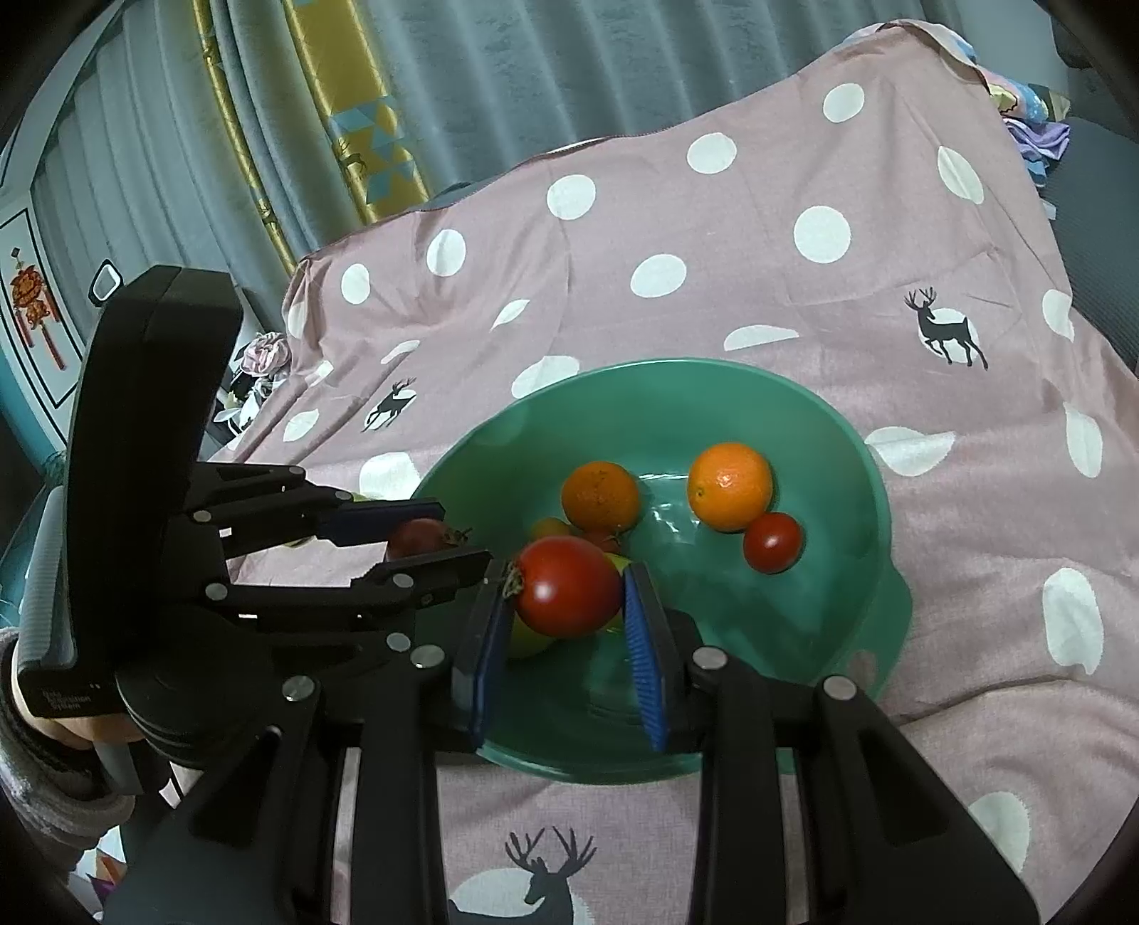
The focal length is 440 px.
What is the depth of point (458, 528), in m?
0.22
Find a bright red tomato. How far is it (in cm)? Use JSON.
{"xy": [773, 541], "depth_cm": 18.8}
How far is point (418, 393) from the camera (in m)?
0.48
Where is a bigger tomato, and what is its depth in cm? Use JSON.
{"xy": [571, 589], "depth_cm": 10.2}
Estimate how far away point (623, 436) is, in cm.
25.5
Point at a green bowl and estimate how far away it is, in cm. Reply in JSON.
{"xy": [567, 721], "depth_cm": 16.4}
